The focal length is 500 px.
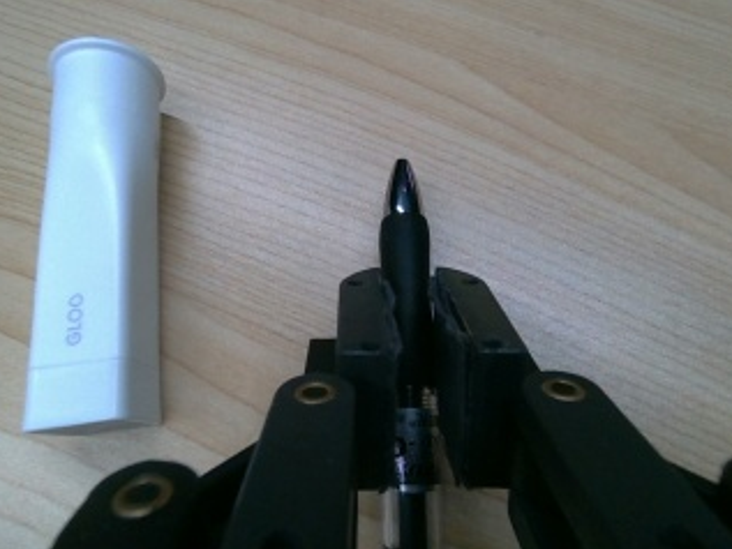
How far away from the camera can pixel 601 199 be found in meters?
0.129

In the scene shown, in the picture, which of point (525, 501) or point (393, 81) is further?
point (393, 81)

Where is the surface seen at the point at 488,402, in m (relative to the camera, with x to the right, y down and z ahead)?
(0.018, 0.019, 0.074)

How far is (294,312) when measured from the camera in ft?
0.393

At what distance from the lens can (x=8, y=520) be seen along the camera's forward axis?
10.4cm

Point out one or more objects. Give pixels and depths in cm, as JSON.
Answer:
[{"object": "glue stick", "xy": [95, 234], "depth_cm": 10.5}, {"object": "desk", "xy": [626, 146], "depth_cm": 13.5}, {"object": "black pen", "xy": [405, 245], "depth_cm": 9.5}]

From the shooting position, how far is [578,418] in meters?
0.063

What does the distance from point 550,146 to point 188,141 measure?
9.9 cm

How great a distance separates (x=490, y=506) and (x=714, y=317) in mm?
74

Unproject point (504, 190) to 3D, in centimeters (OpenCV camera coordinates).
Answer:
(3.6, -2.2, 13.1)

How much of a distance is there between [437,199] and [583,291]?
42 mm

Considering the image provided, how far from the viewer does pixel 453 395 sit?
8.0 centimetres

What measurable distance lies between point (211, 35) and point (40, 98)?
0.052m

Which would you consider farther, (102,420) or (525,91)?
(525,91)

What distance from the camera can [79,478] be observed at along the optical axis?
10.7 cm

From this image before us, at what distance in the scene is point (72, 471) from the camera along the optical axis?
0.352ft

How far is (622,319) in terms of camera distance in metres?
0.118

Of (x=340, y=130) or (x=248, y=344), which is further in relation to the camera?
(x=340, y=130)
